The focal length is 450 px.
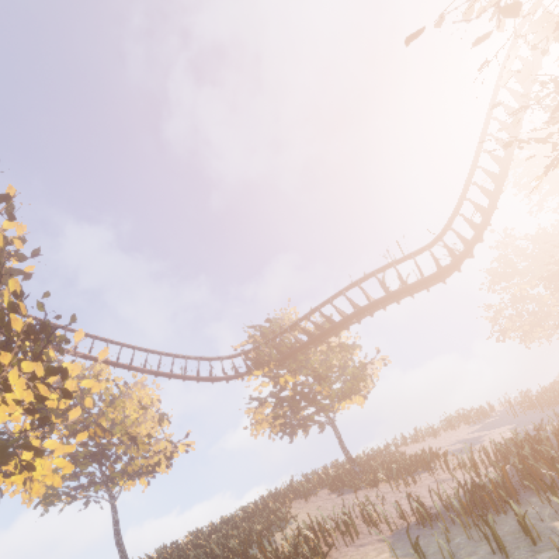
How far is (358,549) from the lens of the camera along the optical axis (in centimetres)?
1412

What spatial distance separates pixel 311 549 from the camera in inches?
591

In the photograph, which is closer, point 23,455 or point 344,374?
point 23,455

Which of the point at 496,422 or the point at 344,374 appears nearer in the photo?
the point at 344,374

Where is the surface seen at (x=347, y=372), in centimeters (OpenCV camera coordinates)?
(378, 560, 2611)

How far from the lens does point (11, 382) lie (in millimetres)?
12954

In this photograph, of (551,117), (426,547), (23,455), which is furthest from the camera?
(23,455)

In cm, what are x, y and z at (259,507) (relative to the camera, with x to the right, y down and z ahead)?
(-137, 1484, 2729)

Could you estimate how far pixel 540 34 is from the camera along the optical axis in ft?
31.1

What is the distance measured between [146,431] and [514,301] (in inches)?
1616

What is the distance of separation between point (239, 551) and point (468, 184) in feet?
64.0

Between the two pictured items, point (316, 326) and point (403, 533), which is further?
point (316, 326)

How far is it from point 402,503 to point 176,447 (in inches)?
629

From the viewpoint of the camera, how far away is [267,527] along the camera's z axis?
2253cm

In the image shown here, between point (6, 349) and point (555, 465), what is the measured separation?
51.8 ft

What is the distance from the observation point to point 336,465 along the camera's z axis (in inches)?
1287

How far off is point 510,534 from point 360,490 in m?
14.4

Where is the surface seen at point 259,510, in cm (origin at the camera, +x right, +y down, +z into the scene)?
(-134, 1475, 2678)

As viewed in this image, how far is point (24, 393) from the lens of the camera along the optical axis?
42.2 ft

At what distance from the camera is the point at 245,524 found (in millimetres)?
22986

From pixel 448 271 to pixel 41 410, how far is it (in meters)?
18.5

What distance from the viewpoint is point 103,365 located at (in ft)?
98.2

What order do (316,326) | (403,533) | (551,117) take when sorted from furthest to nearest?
(316,326) → (403,533) → (551,117)
